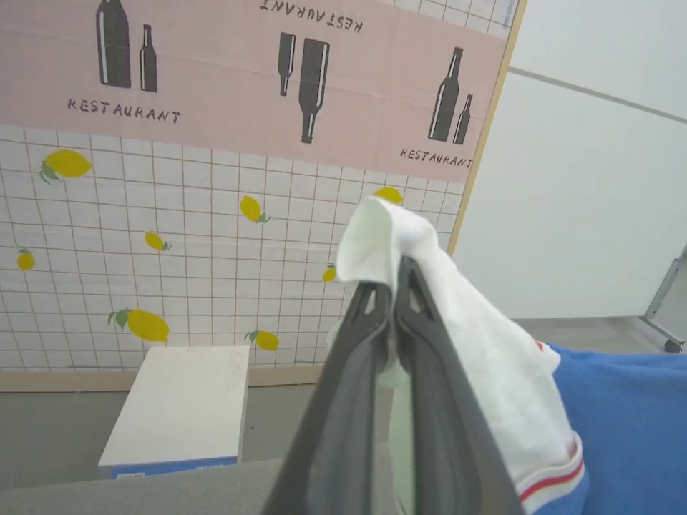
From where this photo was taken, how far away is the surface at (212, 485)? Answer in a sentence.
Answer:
It's 15.5 inches away.
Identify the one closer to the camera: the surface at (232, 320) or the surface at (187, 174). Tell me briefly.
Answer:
The surface at (187, 174), by the look of it.
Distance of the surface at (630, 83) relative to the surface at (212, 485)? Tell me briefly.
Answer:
Best guess: 54.2 inches.
